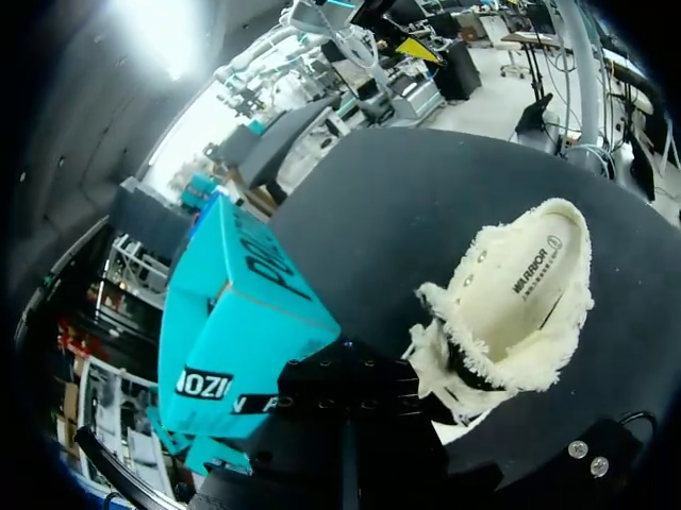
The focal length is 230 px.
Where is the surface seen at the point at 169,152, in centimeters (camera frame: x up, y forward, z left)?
(230.7, 321.7, 374.8)

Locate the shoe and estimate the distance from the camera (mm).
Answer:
(521, 308), 144 mm

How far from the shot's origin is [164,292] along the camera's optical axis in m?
2.663

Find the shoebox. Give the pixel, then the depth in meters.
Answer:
[239,320], 0.181 meters

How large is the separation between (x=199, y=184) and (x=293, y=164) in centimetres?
145.5

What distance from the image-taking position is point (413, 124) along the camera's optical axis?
1.534m

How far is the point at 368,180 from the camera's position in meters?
0.396

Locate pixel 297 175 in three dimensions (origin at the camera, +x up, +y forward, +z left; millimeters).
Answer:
(1047, 2567, 606)

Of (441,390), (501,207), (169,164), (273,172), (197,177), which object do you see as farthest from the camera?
(169,164)

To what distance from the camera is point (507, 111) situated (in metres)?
1.124

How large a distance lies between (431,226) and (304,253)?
0.227 meters

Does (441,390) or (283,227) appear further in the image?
(283,227)

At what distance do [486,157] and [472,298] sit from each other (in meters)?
0.237

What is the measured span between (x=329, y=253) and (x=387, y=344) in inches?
7.14

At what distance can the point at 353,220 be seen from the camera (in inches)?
14.34

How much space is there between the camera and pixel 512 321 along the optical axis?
147 millimetres

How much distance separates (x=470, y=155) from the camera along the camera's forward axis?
10.96 inches

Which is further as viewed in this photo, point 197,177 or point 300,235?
point 197,177

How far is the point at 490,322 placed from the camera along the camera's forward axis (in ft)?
0.512
